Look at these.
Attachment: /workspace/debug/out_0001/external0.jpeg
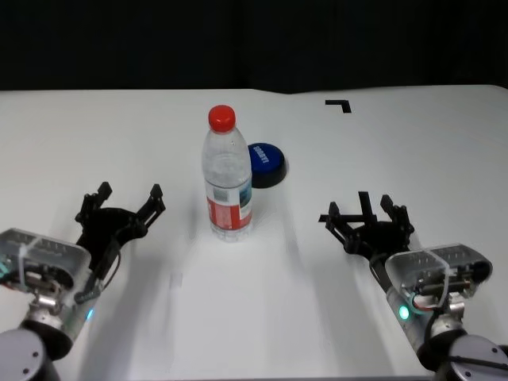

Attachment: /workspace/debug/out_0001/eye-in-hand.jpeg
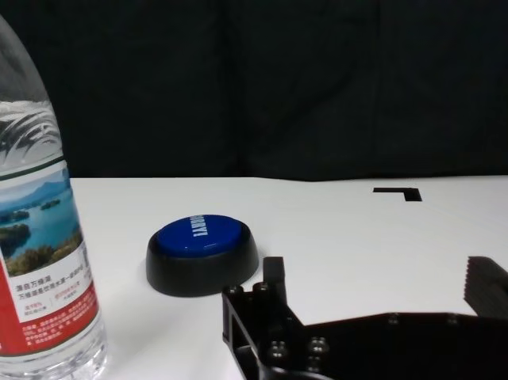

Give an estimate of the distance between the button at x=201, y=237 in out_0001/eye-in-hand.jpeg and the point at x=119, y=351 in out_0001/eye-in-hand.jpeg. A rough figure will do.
About 97 millimeters.

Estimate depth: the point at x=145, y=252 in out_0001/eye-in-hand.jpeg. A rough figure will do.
About 419 millimeters.

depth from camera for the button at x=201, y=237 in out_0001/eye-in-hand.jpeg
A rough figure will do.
About 351 millimeters.

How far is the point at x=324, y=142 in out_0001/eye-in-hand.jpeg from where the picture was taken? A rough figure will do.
About 551 millimeters.

